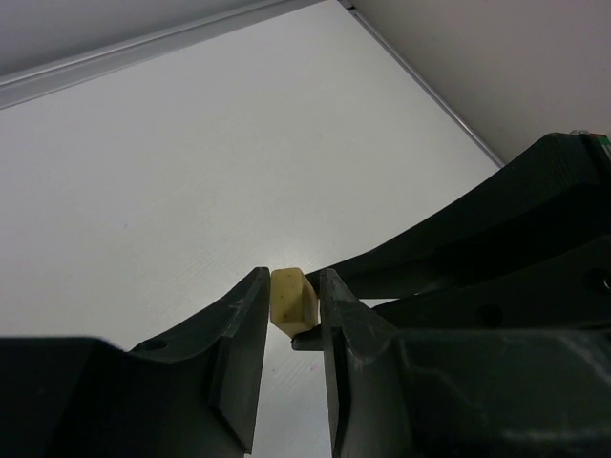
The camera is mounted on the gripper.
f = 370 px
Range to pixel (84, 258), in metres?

Depth: 0.366 m.

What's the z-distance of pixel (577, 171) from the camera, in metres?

It's roughly 0.110 m from the lens.

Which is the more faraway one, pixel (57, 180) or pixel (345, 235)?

I think pixel (345, 235).

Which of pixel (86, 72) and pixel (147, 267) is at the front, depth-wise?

It looks like pixel (147, 267) is nearer.

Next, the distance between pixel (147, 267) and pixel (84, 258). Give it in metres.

roughly 0.059 m

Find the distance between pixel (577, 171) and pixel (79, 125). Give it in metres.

It comes to 0.470 m.

